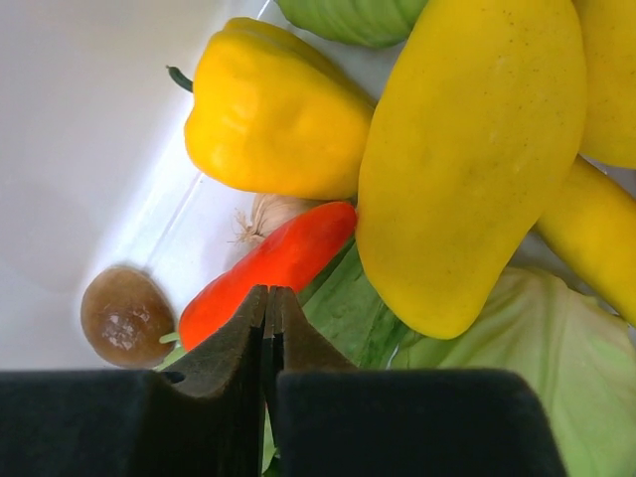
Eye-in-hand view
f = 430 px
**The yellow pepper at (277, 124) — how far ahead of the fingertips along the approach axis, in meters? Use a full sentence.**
The axial distance from the jaws to the yellow pepper at (277, 124) is 0.063 meters.

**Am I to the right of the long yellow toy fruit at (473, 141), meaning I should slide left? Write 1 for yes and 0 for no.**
0

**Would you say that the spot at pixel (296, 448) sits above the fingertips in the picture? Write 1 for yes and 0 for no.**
0.

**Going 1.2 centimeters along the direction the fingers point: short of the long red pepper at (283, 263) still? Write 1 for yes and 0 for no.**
1

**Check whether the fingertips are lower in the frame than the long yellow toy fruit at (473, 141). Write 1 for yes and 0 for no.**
1.

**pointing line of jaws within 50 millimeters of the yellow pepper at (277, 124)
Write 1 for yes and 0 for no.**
1

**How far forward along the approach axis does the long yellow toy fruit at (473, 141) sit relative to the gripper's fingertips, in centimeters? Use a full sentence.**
The fingertips would come level with the long yellow toy fruit at (473, 141) after a forward move of 2.0 centimeters.

